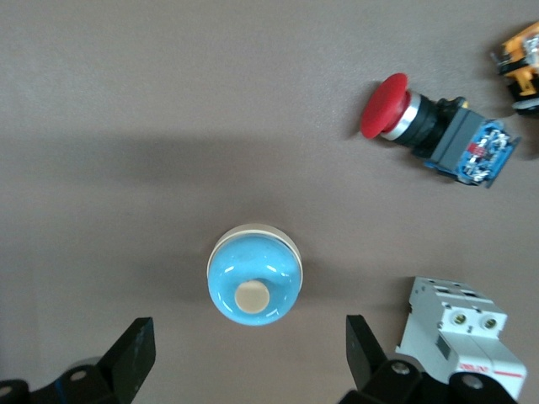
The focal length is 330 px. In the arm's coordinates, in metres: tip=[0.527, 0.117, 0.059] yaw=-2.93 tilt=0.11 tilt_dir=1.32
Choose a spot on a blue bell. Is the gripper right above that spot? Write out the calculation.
Blue bell: pixel (253, 274)
Where the gripper would land: (254, 298)
Gap right in the picture ~ 0.000 m
Gap up in the picture ~ 0.012 m
Picture right, in the arm's axes = (cos(yaw), sin(yaw)) = (cos(-2.93), sin(-2.93)) = (-0.978, -0.210)
Picture up, in the arm's axes = (-sin(yaw), cos(yaw)) = (0.210, -0.978)
Move = gap right * picture right + gap up * picture up = 0.000 * (-0.978, -0.210) + 0.012 * (0.210, -0.978) = (0.003, -0.012) m
Goal = tip + move = (0.527, 0.117) + (0.003, -0.012) = (0.530, 0.105) m
Distance to move = sqrt(0.003**2 + (-0.012)**2) = 0.012 m
Lined up (within 0.02 m)? 0.012 < 0.02, so yes
